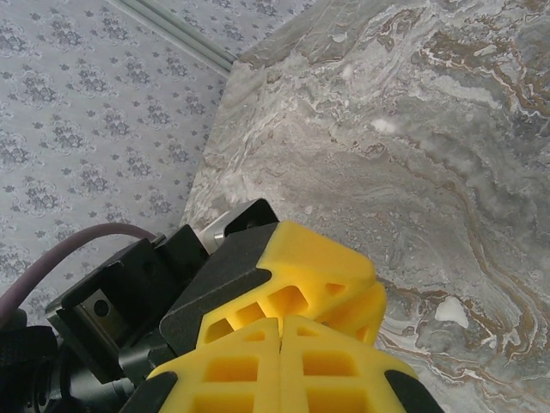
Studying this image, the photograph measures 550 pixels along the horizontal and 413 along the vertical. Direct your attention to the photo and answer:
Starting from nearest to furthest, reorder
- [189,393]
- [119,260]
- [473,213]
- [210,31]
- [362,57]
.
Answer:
[189,393], [119,260], [473,213], [362,57], [210,31]

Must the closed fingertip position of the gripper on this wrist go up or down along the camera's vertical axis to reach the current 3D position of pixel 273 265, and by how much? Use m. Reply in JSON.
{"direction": "up", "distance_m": 0.017}

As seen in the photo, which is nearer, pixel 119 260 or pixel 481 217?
pixel 119 260

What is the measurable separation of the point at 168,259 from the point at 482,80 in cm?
26.5

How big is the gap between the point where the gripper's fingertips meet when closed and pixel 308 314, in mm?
17

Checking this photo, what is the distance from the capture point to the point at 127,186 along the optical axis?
25.83 inches

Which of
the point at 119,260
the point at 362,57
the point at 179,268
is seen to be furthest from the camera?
the point at 362,57

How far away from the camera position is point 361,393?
0.059m

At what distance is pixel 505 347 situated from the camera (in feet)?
0.626

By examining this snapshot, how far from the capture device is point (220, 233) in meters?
0.185

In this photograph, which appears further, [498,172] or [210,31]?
[210,31]

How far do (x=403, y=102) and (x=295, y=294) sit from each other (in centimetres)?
26.4

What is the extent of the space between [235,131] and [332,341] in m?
0.550

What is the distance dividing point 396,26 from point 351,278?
1.127ft

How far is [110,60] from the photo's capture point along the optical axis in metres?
0.640

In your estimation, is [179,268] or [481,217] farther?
[481,217]

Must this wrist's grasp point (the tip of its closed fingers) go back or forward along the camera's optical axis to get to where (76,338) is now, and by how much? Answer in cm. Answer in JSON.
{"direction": "forward", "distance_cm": 1.9}

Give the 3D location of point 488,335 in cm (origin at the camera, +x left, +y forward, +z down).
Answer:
(-12.8, 19.9, 7.7)

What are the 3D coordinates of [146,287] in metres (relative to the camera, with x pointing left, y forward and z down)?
(0.051, 0.131, 0.032)

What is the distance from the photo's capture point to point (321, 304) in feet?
0.351

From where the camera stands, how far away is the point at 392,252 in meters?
0.270

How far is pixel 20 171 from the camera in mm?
556

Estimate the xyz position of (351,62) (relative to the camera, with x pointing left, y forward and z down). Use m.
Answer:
(-0.089, 0.397, -0.171)

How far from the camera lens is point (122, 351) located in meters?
0.117

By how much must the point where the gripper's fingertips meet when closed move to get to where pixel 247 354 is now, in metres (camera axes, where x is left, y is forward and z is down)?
(0.007, -0.022, -0.004)

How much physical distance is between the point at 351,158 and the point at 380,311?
24.7 cm
